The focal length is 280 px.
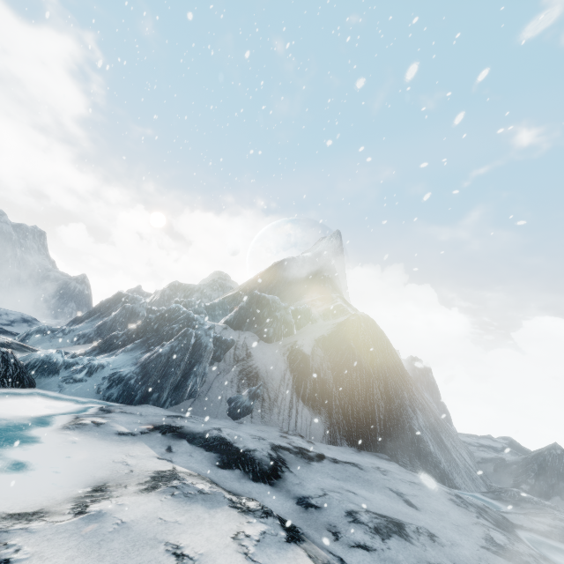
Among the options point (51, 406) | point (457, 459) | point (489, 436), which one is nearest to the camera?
point (51, 406)

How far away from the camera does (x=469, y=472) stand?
58.6 ft

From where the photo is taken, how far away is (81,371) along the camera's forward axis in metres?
13.4

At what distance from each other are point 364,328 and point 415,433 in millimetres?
8449

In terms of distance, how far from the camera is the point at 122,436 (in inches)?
331

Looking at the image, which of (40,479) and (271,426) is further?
(271,426)

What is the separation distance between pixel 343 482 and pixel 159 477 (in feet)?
22.4

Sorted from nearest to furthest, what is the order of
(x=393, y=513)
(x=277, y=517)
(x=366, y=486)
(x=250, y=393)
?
1. (x=277, y=517)
2. (x=393, y=513)
3. (x=366, y=486)
4. (x=250, y=393)

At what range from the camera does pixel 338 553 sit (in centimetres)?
507

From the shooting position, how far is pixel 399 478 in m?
11.8

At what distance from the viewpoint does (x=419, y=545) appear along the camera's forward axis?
6.34 metres

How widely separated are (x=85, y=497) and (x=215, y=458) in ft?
12.9

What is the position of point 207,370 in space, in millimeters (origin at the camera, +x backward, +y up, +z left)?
(-17484, -5491, 4617)

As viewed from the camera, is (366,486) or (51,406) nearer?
(366,486)

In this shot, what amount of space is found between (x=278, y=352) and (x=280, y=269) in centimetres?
2628

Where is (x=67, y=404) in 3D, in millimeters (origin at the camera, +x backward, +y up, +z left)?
(-11539, -5030, 8781)

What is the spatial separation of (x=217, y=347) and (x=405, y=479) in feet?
43.9

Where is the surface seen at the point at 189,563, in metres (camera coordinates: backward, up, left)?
(-3.50, -3.49, 1.15)

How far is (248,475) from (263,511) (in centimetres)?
305

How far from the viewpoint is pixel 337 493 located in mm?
8289

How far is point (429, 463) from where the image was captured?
16188 millimetres

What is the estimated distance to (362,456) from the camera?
1507 centimetres
